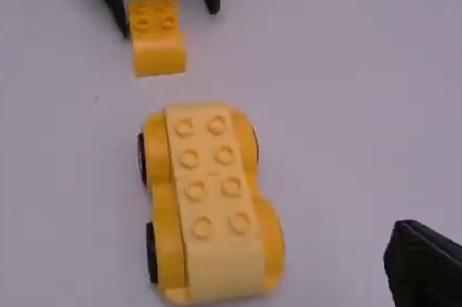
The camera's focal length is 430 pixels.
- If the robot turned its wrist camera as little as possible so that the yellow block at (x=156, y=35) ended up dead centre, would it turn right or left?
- left
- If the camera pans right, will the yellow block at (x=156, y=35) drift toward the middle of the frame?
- no
